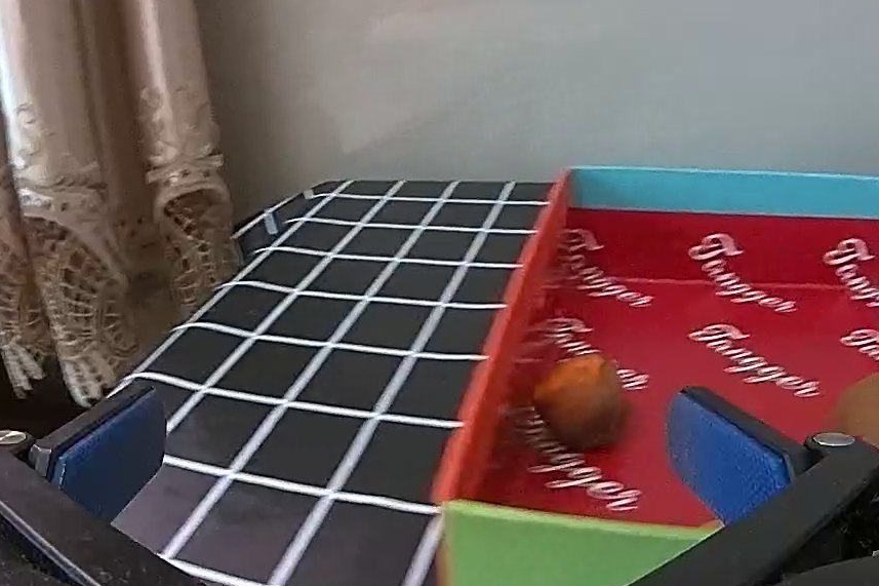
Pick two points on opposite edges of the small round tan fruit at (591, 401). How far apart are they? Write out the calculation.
Physical span ≈ 3.1 cm
Edges: (543, 418), (624, 390)
Apparent span = √((624 - 543)² + (418 - 390)²) = 86 px
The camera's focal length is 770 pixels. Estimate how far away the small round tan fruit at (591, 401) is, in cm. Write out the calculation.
Distance = focal length · physical span / apparent span = 770 · 3.1 / 86 = 27.8 cm
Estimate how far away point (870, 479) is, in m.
0.078
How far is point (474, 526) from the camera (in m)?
0.154
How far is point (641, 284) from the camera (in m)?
0.373
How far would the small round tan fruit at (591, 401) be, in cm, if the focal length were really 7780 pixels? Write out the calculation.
Distance = focal length · physical span / apparent span = 7780 · 3.1 / 86 = 280.4 cm
